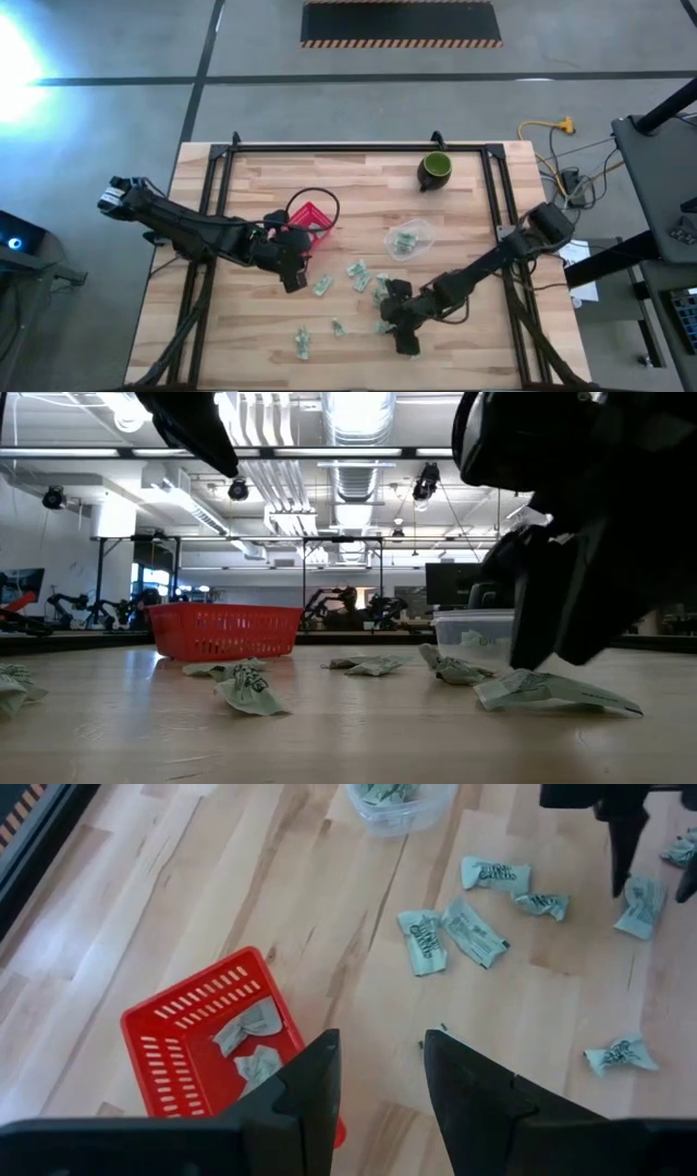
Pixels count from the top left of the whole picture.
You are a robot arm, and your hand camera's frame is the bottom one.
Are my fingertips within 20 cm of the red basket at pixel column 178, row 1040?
No.
